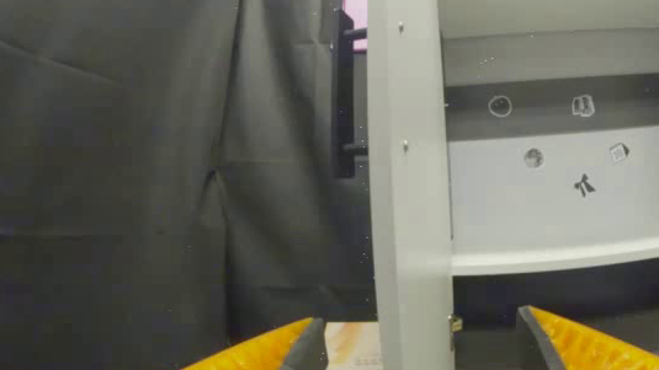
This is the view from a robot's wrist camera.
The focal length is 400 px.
Between pixel (181, 98) and pixel (636, 275), the more distant from the lens is pixel (181, 98).
Between pixel (410, 216) and pixel (639, 108), the more distant from the lens is pixel (639, 108).
Between pixel (235, 129) and pixel (607, 252), the more distant from the lens is pixel (235, 129).
Pixel (325, 216) appears at a camera distance of 45.9 inches.
